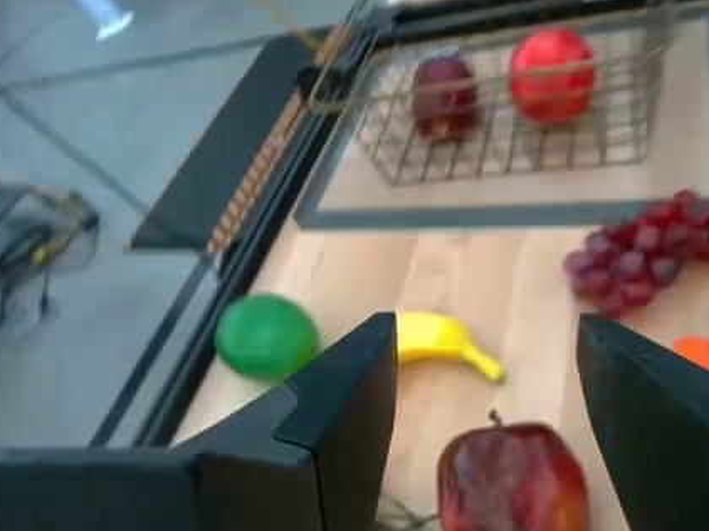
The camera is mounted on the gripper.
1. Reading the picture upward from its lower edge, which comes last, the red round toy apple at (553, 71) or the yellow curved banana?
The red round toy apple.
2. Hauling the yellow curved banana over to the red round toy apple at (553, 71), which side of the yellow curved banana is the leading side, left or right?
Right.
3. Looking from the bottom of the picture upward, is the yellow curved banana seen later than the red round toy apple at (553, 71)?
No.
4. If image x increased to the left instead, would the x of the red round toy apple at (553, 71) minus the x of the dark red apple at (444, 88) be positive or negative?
Negative.
